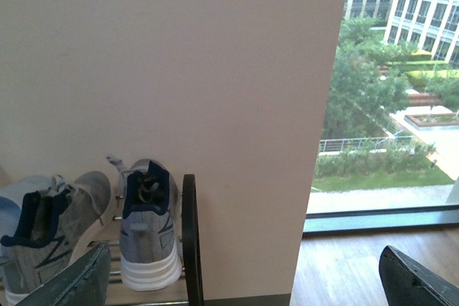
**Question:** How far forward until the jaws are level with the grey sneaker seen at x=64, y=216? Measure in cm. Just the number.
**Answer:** 28.8

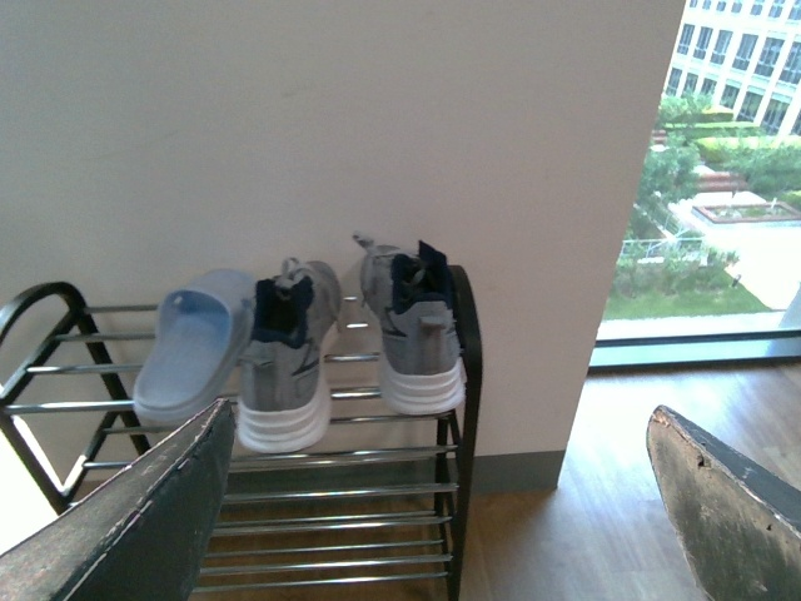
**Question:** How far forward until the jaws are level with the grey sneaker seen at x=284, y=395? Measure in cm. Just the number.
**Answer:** 27.9

